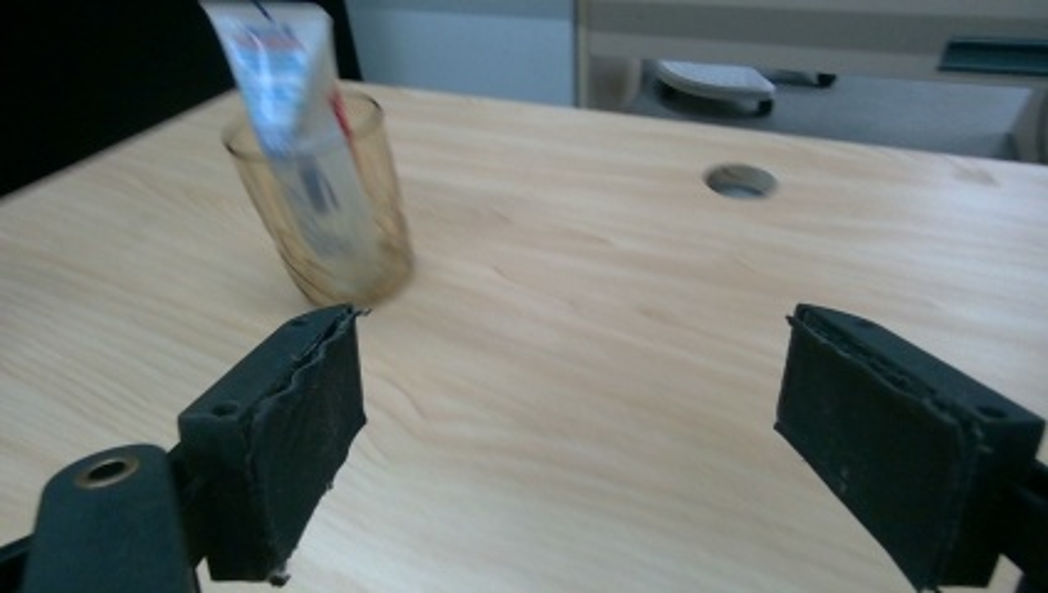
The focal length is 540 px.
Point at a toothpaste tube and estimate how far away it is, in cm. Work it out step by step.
Location: (275, 38)
Edges: (262, 150), (347, 116)
Span in pixels = √((347 − 262)² + (150 − 116)²) = 92 px
True span ≈ 4.4 cm
Distance from the camera = focal length × true span / span in pixels = 540 × 4.4 / 92 = 25.8 cm
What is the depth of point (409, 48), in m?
1.52
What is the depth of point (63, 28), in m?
1.04
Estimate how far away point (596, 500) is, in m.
0.21
